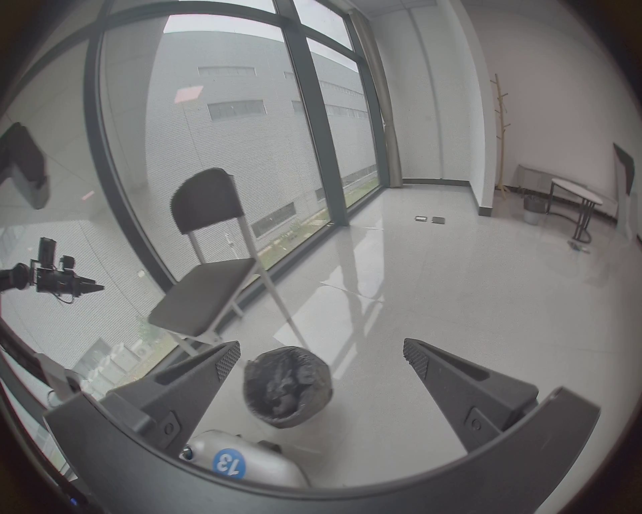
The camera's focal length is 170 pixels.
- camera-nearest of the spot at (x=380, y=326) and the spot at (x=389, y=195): spot at (x=380, y=326)
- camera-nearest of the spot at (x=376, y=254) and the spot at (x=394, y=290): spot at (x=394, y=290)
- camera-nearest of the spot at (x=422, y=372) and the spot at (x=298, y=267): spot at (x=422, y=372)
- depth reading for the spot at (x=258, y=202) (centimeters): 112.4
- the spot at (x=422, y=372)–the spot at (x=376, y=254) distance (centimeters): 121.4
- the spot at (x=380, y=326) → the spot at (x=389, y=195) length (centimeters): 205.4
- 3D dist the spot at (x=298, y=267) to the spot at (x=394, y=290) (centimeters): 72.2
